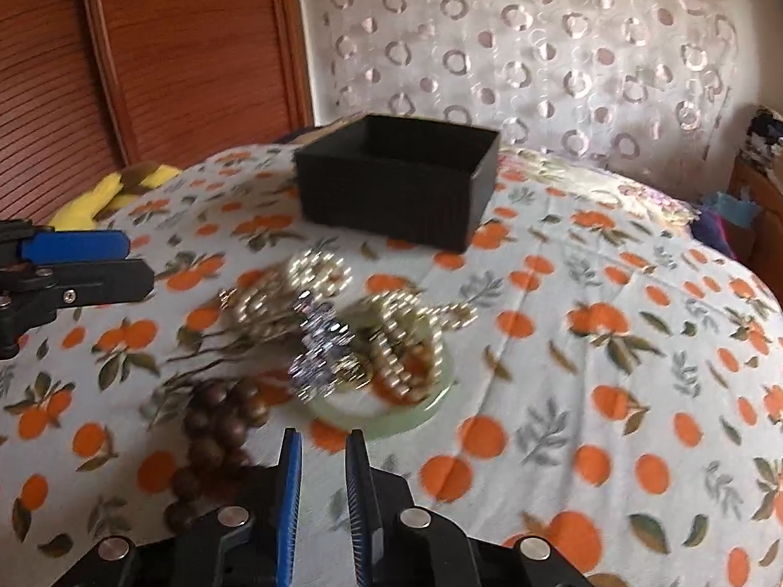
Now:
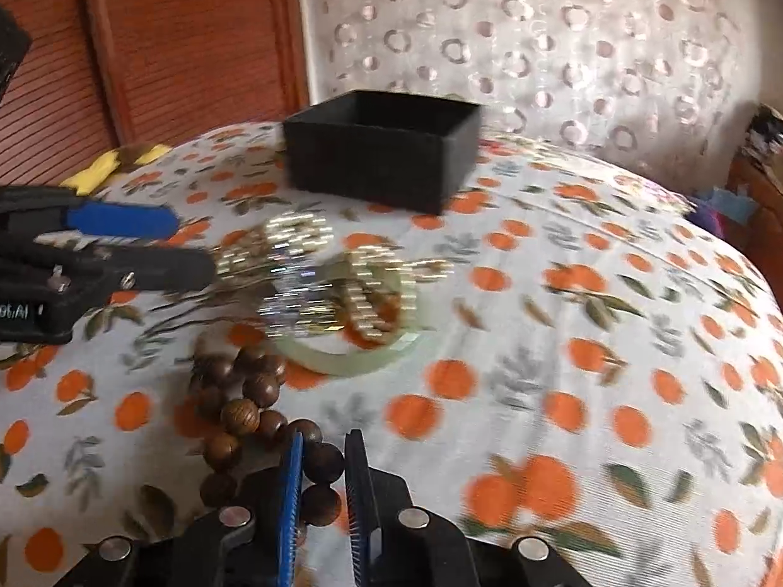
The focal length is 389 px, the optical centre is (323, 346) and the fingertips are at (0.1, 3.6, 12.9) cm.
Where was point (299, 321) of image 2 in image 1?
[330, 380]
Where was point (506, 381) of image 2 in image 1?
[535, 436]
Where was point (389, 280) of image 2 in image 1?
[417, 331]
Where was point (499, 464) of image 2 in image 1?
[529, 522]
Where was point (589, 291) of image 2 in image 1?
[612, 332]
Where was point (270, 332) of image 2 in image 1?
[300, 393]
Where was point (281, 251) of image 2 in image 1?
[304, 300]
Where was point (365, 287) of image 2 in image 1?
[393, 339]
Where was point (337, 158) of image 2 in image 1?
[355, 192]
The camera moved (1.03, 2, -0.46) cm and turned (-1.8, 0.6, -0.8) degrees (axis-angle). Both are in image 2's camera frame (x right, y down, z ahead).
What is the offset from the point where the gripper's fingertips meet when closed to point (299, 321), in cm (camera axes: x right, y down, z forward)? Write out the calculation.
In image 1: (330, 380)
Lens distortion: small
With the camera's turn undone = (330, 380) rotated by (1.8, -0.6, 0.8) degrees = (326, 368)
Shift in y = 368 − 321 = 47 px
Pixels from centre = 368 − 346 = 22 px
Depth = (focal length × move down − pixels from centre × move ahead) ÷ shift = (389 × 2 − 22 × (-0.46)) ÷ 47 = (778 − (-10.12)) ÷ 47 = 788.12 ÷ 47 = 16.8 cm
Right of the camera = (x − centre x) × depth ÷ focal length = (299 − 323) × 16.8 ÷ 389 = -1.0 cm
Down from the camera = (y − centre y) × depth ÷ focal length = (321 − 346) × 16.8 ÷ 389 = -1.1 cm
Offset = (right, down, depth) − fingertips = (-1.0, -1.1, 16.8) − (0.1, 3.6, 12.9) = (-1.1, -4.7, 3.9) cm
Between the fingers? no
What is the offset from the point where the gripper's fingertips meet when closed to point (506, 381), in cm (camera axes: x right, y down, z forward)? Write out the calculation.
In image 1: (535, 436)
Lens distortion: too large to triangulate
Estimated depth ≈ 15.2 cm
Right of the camera ≈ 7.8 cm
Down from the camera ≈ 1.5 cm
Offset = (right, down, depth) − fingertips = (7.8, 1.5, 15.2) − (0.1, 3.6, 12.9) = (7.7, -2.1, 2.3) cm
Between the fingers? no
